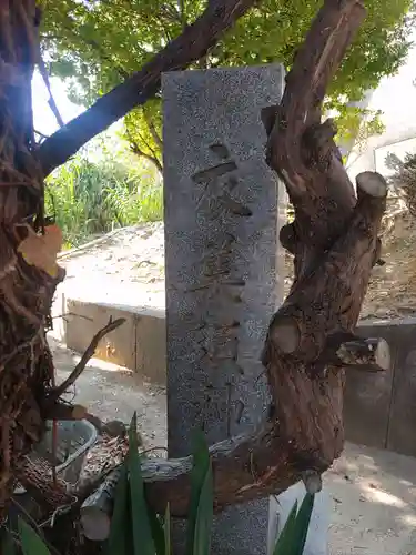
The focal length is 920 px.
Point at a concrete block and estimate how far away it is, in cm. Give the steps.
Location: (219, 264)
Opposite edges: (219, 71), (222, 554)
Apparent size = √((222 - 219)² + (554 - 71)²) = 483 px
Real size ≈ 120.0 cm
Distance = focal length · real size / apparent size = 920 · 120.0 / 483 = 228.6 cm
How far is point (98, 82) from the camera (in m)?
3.386
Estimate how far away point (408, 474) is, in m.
3.060
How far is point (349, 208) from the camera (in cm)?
188.6
